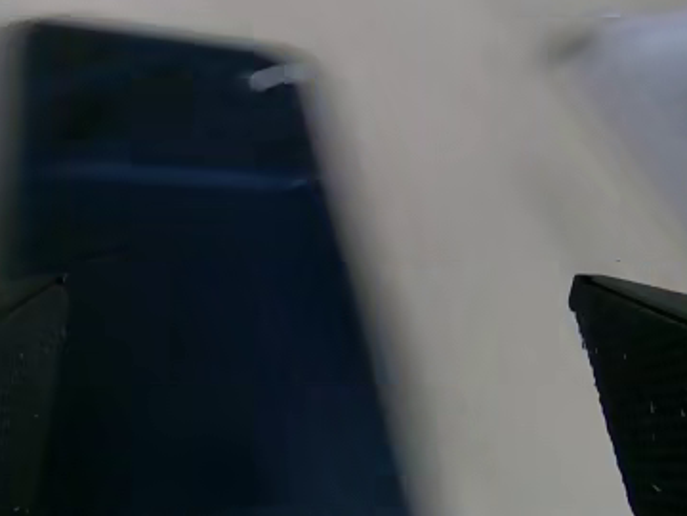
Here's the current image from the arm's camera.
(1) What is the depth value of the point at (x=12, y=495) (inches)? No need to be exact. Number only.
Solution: 3
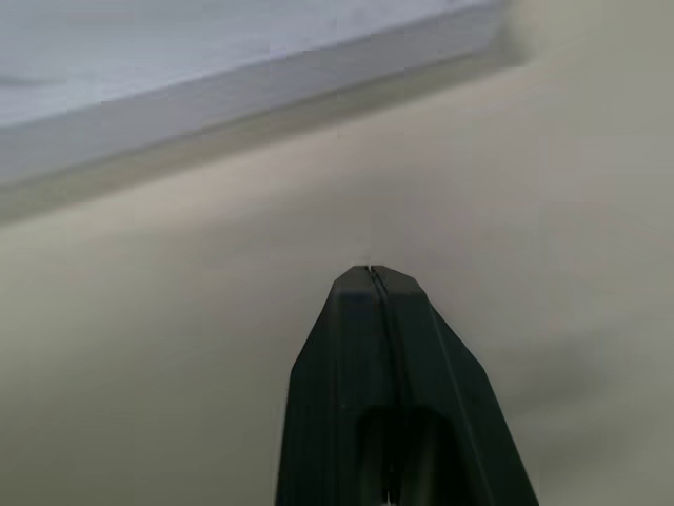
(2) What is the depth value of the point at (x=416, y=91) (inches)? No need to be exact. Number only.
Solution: 5
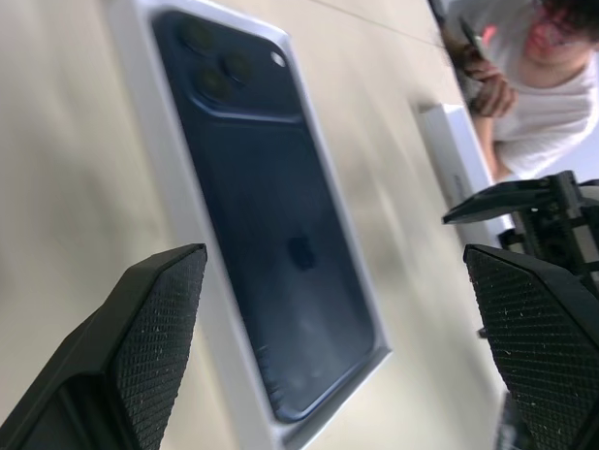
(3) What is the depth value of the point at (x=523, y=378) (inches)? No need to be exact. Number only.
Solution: 3
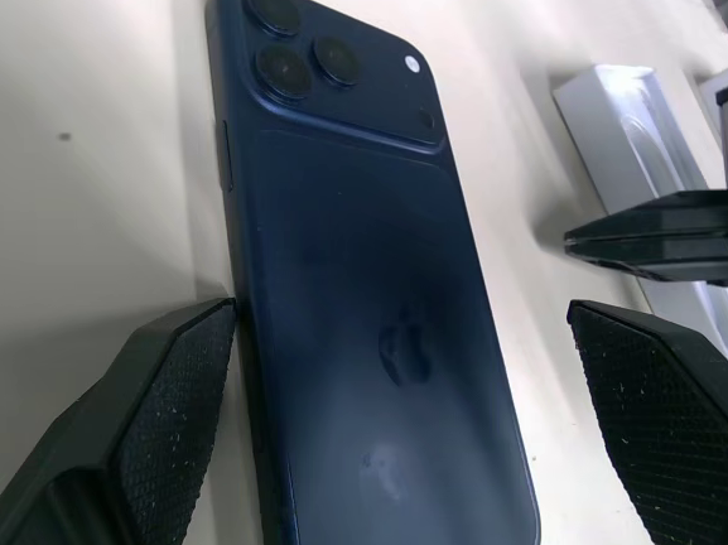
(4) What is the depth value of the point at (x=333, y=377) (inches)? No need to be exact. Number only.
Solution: 4
